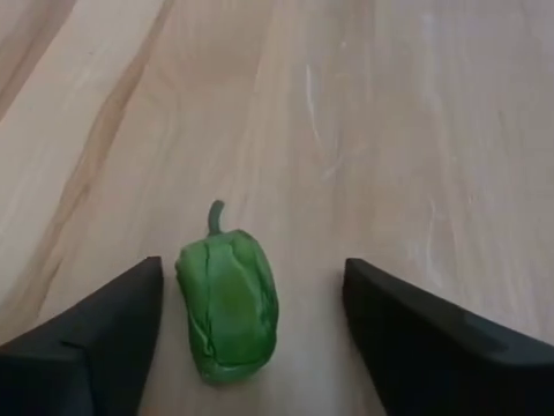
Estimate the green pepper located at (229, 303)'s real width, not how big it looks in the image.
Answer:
Something like 0.9 in.
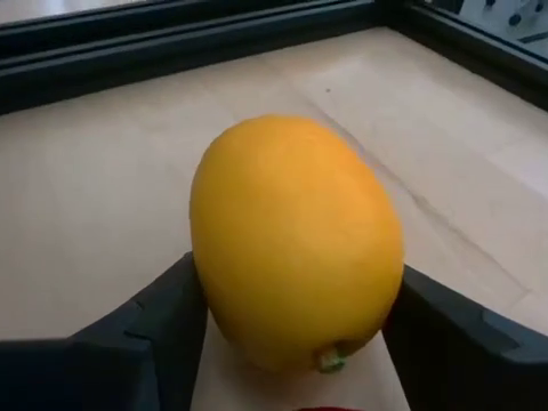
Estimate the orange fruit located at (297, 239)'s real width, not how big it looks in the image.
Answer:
Something like 1.9 in.
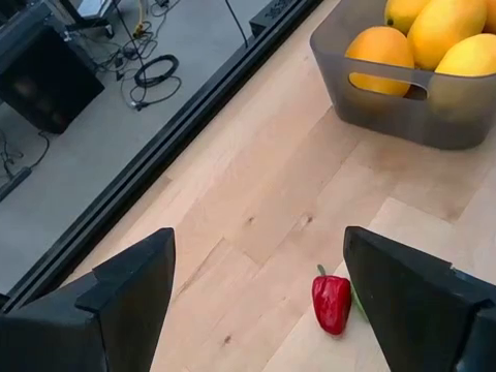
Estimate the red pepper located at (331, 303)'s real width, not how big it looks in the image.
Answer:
Something like 1.0 in.
